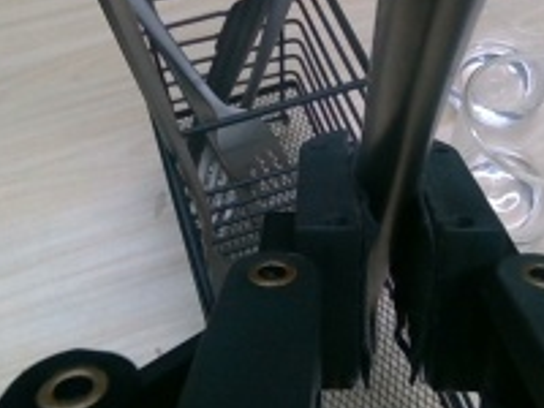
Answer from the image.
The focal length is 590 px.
Along the viewing direction, how far away is point <311, 238>?
81 millimeters

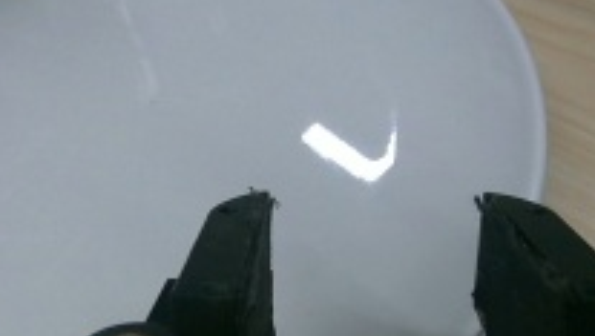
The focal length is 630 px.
Along the viewing direction, how far away is point <357, 211>?
165 millimeters

